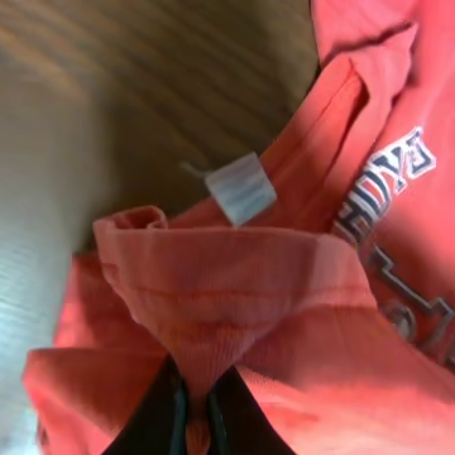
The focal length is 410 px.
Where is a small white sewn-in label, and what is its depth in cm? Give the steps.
Location: (239, 185)
Opposite edges: (228, 165), (255, 215)
Size in pixels = √((255 − 228)² + (215 − 165)²) = 57 px
Physical size ≈ 3.4 cm
Distance from the camera = focal length × physical size ÷ size in pixels = 410 × 3.4 ÷ 57 = 24.5 cm
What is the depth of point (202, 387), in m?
0.080
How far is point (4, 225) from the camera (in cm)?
21.1
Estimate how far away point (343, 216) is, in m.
0.256
